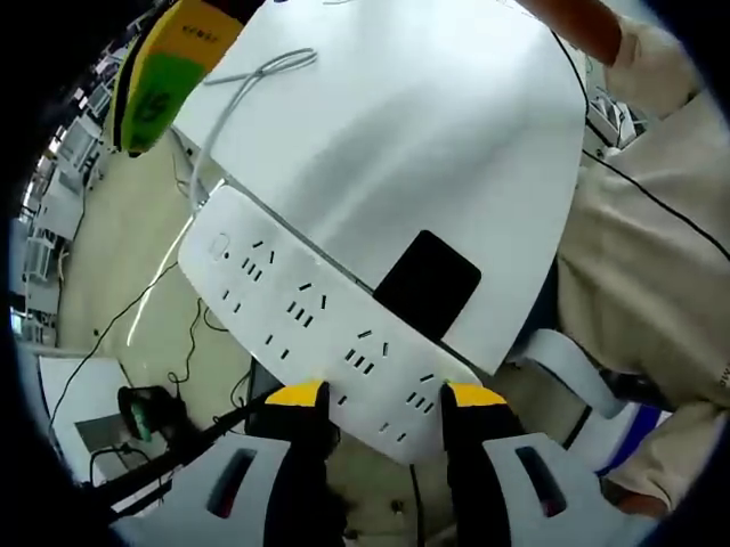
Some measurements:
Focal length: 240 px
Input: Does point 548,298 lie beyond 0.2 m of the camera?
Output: yes
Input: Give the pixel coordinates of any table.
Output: 434,125
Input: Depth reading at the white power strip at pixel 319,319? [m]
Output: It's about 0.125 m away.
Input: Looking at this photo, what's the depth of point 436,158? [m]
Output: Its depth is about 0.164 m.
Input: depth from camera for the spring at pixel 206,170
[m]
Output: I can't spot any spring.
